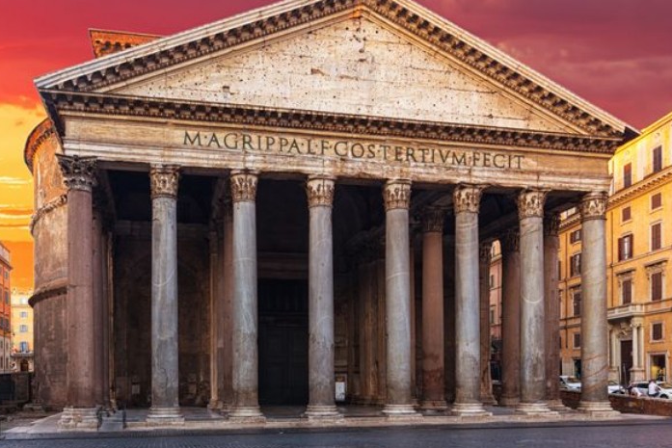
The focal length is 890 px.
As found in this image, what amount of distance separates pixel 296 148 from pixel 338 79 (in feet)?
8.24

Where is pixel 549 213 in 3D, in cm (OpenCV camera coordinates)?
(750, -39, 3218)

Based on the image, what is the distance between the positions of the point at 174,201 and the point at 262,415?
6.52 metres

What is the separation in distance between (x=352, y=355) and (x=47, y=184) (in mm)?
15562

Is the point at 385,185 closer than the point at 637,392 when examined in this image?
Yes

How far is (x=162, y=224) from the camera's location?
24.6 m

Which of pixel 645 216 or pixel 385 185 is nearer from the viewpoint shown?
pixel 385 185

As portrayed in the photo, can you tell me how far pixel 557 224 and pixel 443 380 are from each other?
6.97 metres

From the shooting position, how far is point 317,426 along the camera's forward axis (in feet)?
81.2

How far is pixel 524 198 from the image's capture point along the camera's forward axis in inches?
1126

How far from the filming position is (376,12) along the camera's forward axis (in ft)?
89.2

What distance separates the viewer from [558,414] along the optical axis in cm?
2860

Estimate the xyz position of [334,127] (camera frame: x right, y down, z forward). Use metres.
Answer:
(-0.07, -2.85, 26.23)

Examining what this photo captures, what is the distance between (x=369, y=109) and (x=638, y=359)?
34.4 m

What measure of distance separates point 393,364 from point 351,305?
10839mm

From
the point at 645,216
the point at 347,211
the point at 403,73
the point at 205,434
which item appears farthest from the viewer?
the point at 645,216

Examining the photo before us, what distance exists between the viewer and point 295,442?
20578 mm

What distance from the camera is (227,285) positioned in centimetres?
2940

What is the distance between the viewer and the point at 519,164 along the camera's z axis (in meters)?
28.6

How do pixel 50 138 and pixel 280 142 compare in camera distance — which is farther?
pixel 50 138

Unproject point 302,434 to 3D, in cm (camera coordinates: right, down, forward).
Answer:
(-88, 541, 2307)

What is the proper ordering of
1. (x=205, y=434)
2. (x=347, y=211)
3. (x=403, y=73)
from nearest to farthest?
(x=205, y=434)
(x=403, y=73)
(x=347, y=211)

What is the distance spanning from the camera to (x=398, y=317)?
87.6 ft
